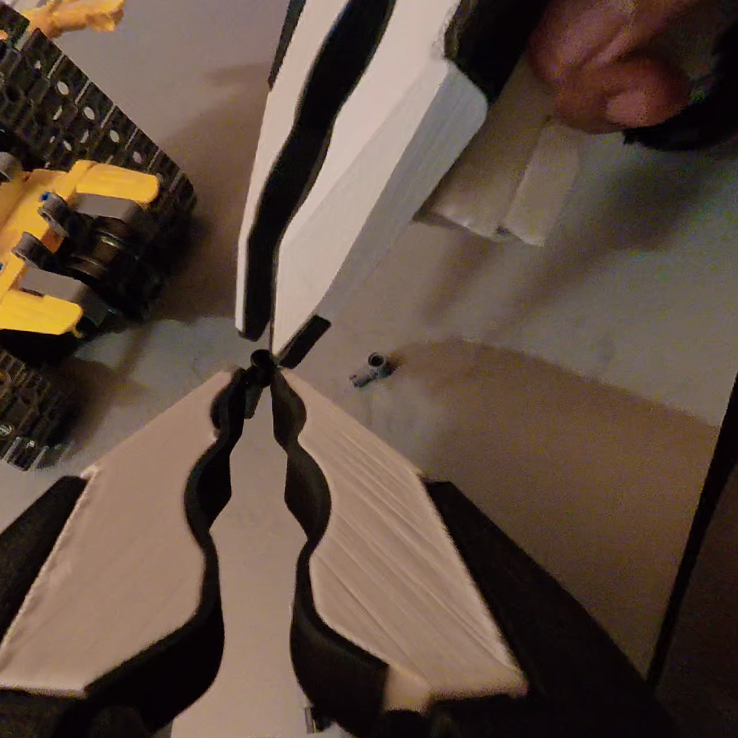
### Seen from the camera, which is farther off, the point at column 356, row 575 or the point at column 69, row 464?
The point at column 69, row 464

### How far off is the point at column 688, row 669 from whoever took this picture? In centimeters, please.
14.3 centimetres

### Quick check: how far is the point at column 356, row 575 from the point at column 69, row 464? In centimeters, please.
19.3 centimetres

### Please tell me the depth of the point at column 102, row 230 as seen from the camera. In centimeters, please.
16.7 centimetres

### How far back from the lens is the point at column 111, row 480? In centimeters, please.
8.7 centimetres

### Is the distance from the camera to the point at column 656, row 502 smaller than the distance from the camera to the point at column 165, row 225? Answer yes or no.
Yes

